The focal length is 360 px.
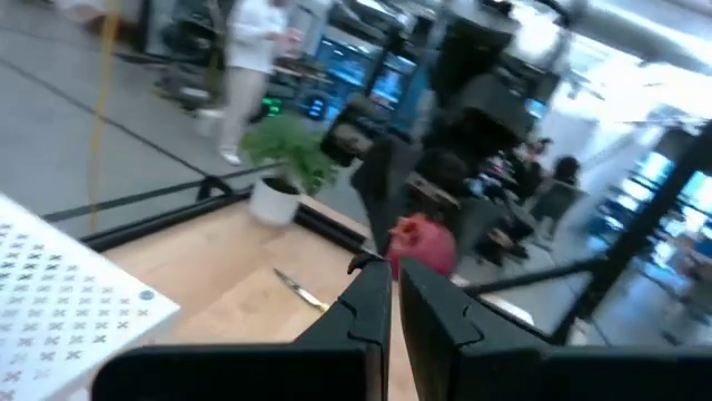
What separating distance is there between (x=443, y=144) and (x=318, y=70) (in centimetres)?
488.3

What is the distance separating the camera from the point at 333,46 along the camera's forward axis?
15.625 feet

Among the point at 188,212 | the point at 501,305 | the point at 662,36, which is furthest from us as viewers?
the point at 662,36

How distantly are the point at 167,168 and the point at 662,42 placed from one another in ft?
16.799

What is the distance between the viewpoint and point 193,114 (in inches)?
168.36

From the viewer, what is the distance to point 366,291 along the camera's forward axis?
0.080 m

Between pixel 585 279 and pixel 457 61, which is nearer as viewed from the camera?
pixel 457 61

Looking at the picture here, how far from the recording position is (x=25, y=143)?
2.253m

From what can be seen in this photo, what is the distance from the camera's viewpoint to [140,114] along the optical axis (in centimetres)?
359.6

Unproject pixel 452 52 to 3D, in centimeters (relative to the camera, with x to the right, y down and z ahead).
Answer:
(7.6, -12.2, 29.1)

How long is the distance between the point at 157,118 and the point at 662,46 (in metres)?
5.446

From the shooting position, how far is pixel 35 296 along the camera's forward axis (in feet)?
0.740

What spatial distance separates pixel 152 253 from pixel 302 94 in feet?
15.216

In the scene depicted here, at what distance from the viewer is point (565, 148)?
4280 millimetres

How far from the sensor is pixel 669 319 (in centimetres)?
384.0

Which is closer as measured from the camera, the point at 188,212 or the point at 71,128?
the point at 188,212

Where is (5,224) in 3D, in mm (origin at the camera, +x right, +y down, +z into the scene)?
(-267, 15, 270)

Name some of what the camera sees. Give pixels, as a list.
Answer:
- person [250,56]
